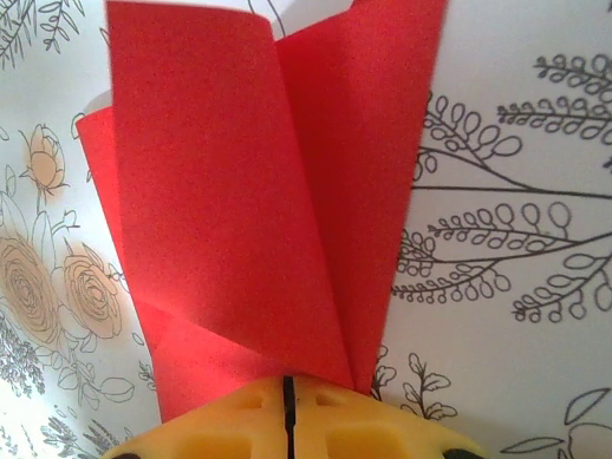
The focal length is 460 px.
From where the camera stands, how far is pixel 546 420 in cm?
6.8

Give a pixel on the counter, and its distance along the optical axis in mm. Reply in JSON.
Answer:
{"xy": [541, 295], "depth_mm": 63}

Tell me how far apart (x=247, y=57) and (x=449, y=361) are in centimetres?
5.6

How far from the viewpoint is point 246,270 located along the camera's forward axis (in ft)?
0.251

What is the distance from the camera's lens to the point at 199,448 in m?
0.070

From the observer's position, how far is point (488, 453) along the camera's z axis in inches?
2.94

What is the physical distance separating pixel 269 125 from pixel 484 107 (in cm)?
3.0

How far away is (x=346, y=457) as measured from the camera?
2.89 inches

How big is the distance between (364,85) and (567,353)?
46 millimetres

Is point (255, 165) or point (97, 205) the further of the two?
point (97, 205)

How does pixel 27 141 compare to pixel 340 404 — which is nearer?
pixel 340 404

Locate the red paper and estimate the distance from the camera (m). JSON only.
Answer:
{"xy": [246, 177], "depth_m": 0.071}

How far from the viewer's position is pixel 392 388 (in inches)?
3.19

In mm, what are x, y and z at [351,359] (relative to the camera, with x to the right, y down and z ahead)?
(8, 23, 81)

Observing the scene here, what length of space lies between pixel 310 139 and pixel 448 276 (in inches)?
1.15

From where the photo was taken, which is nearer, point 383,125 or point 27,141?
point 383,125

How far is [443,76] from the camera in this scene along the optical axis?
0.061m

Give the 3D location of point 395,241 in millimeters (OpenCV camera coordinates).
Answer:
(14, 2, 71)

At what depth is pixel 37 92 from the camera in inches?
4.46
